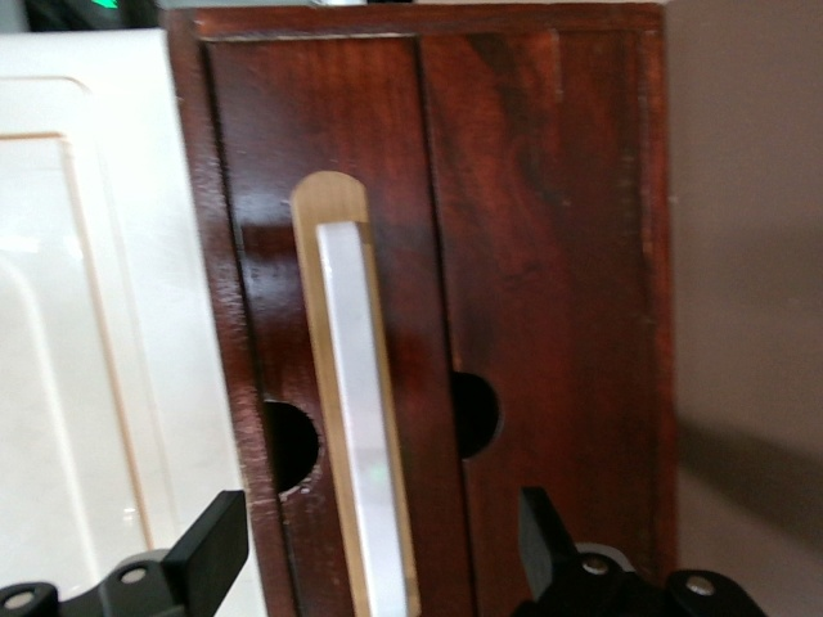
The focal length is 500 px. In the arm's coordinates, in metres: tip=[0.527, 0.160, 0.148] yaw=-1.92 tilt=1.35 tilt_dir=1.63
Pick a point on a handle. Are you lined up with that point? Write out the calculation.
Handle: pixel (361, 438)
Going straight down, the gripper lands at: (758, 397)
Gap right in the picture ≈ -0.021 m
Gap up in the picture ≈ -0.004 m
Picture right, in the arm's axes = (cos(yaw), sin(yaw)) = (cos(-1.92), sin(-1.92)) = (-0.342, -0.940)
Picture up, in the arm's axes = (-sin(yaw), cos(yaw)) = (0.940, -0.342)
Move = gap right * picture right + gap up * picture up = -0.021 * (-0.342, -0.940) + (-0.004) * (0.940, -0.342) = (0.003, 0.021) m
New position = tip + move = (0.527, 0.160) + (0.003, 0.021) = (0.530, 0.181) m
Length of the move = sqrt(0.003^2 + 0.021^2) = 0.021 m
Lined up (within 0.02 m)? 0.021 >= 0.02, so no
